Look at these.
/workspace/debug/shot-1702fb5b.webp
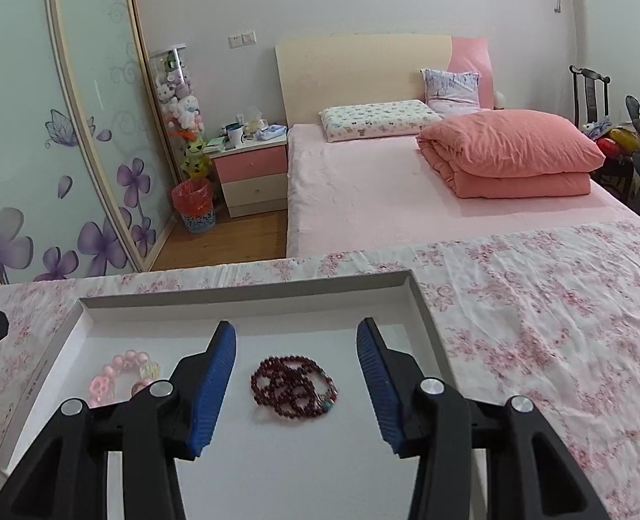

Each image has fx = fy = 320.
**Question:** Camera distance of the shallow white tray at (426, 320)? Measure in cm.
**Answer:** About 21.3 cm.

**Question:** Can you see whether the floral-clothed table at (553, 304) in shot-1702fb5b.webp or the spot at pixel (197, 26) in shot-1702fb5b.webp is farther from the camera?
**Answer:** The spot at pixel (197, 26) in shot-1702fb5b.webp.

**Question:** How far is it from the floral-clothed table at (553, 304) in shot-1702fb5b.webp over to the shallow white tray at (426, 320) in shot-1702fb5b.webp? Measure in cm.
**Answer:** About 14.3 cm.

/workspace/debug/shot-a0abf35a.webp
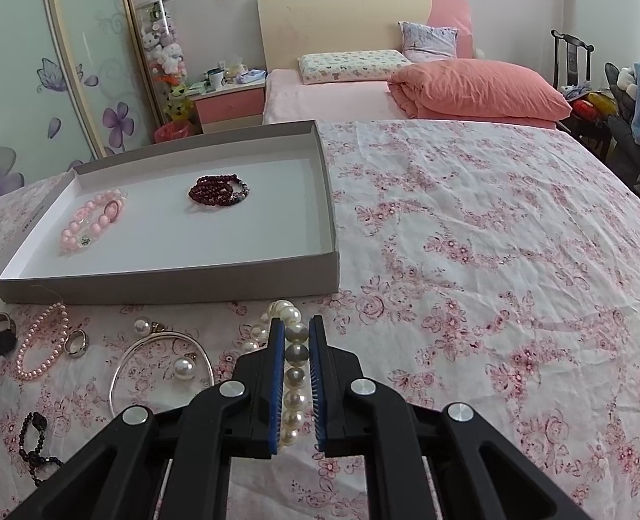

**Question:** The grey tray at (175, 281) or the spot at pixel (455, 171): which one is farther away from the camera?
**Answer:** The spot at pixel (455, 171).

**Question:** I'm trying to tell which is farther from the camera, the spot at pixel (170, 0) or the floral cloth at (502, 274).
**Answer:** The spot at pixel (170, 0).

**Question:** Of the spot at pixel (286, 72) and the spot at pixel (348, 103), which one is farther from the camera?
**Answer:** The spot at pixel (286, 72).

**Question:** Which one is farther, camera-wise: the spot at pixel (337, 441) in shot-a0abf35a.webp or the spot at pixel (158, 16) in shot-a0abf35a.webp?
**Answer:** The spot at pixel (158, 16) in shot-a0abf35a.webp.

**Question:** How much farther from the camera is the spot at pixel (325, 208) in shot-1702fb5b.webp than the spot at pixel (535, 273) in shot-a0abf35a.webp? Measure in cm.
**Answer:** 85.5 cm.

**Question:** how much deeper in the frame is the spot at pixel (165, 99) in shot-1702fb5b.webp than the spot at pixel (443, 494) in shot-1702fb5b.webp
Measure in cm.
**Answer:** About 156.1 cm.

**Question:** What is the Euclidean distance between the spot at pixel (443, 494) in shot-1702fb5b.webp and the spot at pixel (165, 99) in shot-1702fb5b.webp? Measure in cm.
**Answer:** About 211.0 cm.

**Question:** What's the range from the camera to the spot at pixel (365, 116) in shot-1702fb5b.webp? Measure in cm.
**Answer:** About 159.5 cm.

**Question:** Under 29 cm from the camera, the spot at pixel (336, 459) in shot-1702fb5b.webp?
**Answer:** Yes.

